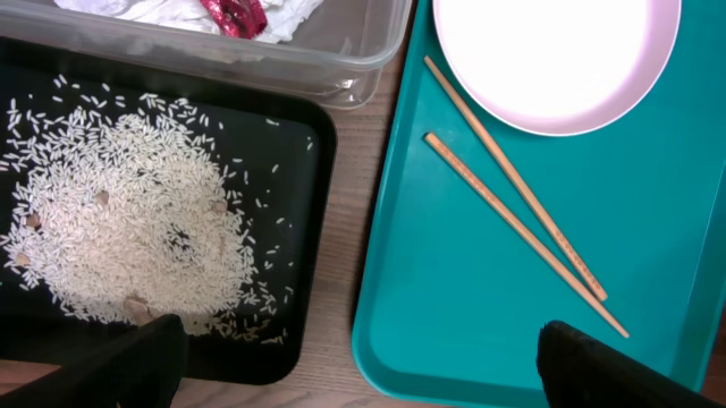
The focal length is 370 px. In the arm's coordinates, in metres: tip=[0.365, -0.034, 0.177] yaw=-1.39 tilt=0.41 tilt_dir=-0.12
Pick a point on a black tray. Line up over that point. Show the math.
Black tray: pixel (43, 338)
Going straight down, the gripper lands at: (330, 233)
Error right in the image ≈ -0.196 m
Error up in the image ≈ -0.070 m
Image right, in the arm's axes = (cos(yaw), sin(yaw)) = (cos(-1.39), sin(-1.39)) = (0.180, -0.984)
Image up, in the arm's axes = (-sin(yaw), cos(yaw)) = (0.984, 0.180)
Move = error right * image right + error up * image up = -0.196 * (0.180, -0.984) + (-0.070) * (0.984, 0.180) = (-0.104, 0.180) m
Goal = tip + move = (0.365, -0.034) + (-0.104, 0.180) = (0.261, 0.146) m
Length of the move = sqrt((-0.104)^2 + 0.180^2) = 0.208 m
Already lined up (within 0.02 m)? 0.208 >= 0.02, so no
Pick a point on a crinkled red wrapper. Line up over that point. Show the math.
Crinkled red wrapper: pixel (235, 18)
Going straight down, the gripper lands at: (330, 233)
Error right in the image ≈ -0.061 m
Error up in the image ≈ 0.138 m
Image right, in the arm's axes = (cos(yaw), sin(yaw)) = (cos(-1.39), sin(-1.39)) = (0.180, -0.984)
Image up, in the arm's axes = (-sin(yaw), cos(yaw)) = (0.984, 0.180)
Move = error right * image right + error up * image up = -0.061 * (0.180, -0.984) + 0.138 * (0.984, 0.180) = (0.125, 0.085) m
Goal = tip + move = (0.365, -0.034) + (0.125, 0.085) = (0.490, 0.051) m
Length of the move = sqrt(0.125^2 + 0.085^2) = 0.151 m
Already lined up (within 0.02 m)? 0.151 >= 0.02, so no
